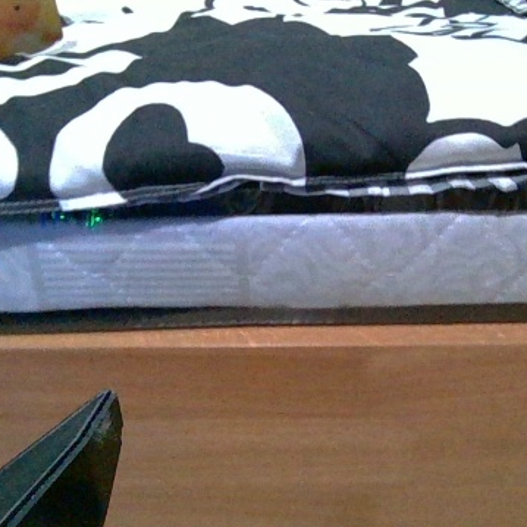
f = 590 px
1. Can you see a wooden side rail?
yes
